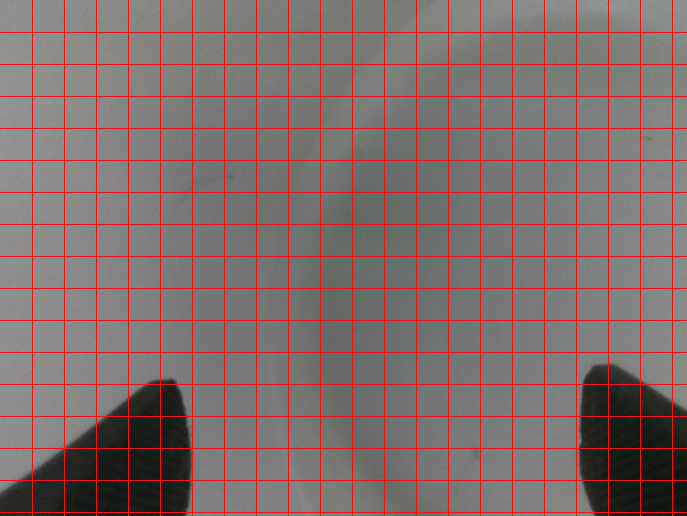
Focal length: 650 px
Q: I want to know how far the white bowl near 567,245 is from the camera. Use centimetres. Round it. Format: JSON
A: {"result_cm": 18}
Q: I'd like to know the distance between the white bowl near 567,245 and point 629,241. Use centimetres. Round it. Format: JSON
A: {"result_cm": 2}
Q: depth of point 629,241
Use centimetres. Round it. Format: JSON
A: {"result_cm": 19}
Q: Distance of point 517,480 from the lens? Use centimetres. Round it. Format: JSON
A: {"result_cm": 18}
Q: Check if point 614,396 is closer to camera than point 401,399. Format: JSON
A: {"result": true}
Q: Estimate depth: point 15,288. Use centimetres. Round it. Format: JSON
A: {"result_cm": 16}
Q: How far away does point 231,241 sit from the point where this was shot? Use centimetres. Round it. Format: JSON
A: {"result_cm": 17}
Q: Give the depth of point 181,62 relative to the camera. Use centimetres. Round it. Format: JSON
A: {"result_cm": 17}
